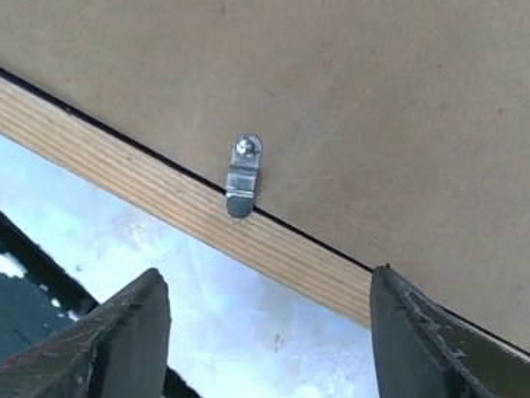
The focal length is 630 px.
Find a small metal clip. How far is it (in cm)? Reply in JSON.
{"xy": [244, 176], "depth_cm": 17.0}
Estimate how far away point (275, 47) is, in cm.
16.9
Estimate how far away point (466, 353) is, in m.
0.093
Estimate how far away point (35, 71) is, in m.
0.174
